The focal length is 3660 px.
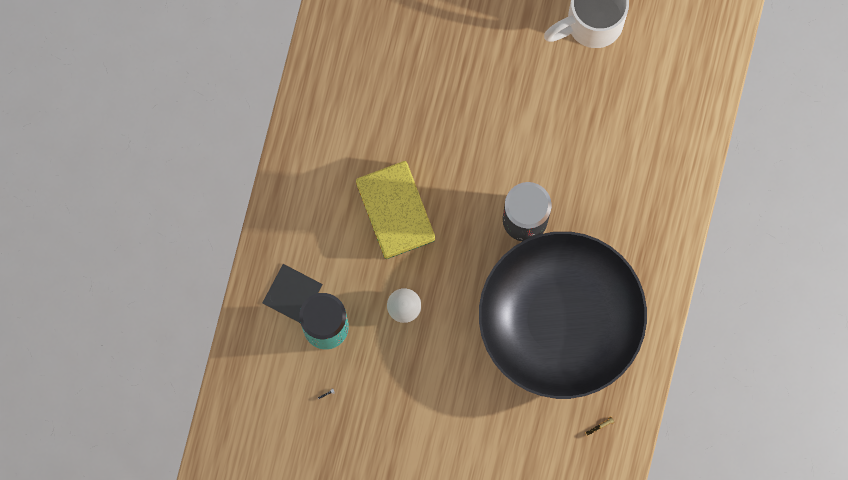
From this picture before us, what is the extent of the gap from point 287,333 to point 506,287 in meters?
0.261

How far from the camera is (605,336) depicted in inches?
167.38

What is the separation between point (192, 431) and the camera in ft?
13.928

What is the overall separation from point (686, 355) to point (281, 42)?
72.6 cm

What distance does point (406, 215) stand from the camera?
4.245 metres

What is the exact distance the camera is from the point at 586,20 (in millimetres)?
4300

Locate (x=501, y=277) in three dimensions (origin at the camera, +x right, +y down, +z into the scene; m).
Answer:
(0.090, 0.043, 4.237)

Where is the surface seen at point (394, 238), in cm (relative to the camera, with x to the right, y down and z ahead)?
(-3.4, -0.2, 424.1)

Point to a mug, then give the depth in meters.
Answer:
(591, 22), 4.299 meters

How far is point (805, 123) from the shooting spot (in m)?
5.184

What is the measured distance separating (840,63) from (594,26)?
3.207 feet

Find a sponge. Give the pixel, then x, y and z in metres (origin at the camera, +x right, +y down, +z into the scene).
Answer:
(395, 210), at (-0.033, -0.034, 4.245)

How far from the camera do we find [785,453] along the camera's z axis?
5.127 metres

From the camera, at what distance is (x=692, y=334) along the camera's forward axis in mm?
5148

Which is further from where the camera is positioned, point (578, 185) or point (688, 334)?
point (688, 334)

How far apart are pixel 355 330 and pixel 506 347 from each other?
17.8cm

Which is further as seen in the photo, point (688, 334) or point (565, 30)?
point (688, 334)

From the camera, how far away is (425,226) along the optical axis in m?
4.243

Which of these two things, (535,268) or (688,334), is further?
(688,334)
